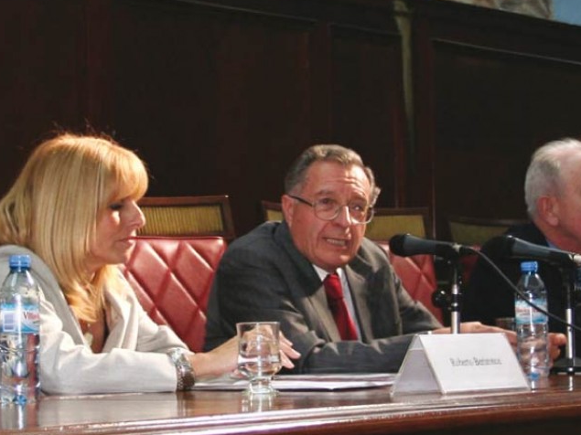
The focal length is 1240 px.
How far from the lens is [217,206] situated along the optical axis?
365 centimetres

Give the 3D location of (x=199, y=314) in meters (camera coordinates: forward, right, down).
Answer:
(3.33, -0.24, 0.26)

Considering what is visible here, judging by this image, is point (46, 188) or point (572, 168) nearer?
point (46, 188)

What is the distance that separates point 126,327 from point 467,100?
3022mm

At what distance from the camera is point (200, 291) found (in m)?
3.34

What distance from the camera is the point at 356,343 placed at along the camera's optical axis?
2777 millimetres

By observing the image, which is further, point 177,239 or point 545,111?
point 545,111

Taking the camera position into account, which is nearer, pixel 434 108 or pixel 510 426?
pixel 510 426

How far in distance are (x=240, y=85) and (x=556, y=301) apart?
1.75 m

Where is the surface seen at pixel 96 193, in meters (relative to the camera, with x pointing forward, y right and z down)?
(2.71, -0.42, -0.05)

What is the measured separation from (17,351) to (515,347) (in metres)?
1.03

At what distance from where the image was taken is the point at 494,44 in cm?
552

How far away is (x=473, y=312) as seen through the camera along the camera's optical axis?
11.5 ft

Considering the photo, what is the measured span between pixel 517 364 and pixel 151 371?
0.69 meters

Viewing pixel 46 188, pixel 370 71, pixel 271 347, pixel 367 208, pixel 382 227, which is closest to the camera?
pixel 271 347

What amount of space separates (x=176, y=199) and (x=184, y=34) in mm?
1123

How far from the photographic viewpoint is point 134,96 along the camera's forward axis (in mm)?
4327

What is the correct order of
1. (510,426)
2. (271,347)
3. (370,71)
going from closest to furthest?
(510,426) → (271,347) → (370,71)

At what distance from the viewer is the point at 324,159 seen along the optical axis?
3.24 meters

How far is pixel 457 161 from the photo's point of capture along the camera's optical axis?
17.6 feet

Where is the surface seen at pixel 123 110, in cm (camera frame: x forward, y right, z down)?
(430, -57, -37)

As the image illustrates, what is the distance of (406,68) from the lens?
519cm

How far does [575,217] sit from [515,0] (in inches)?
83.7
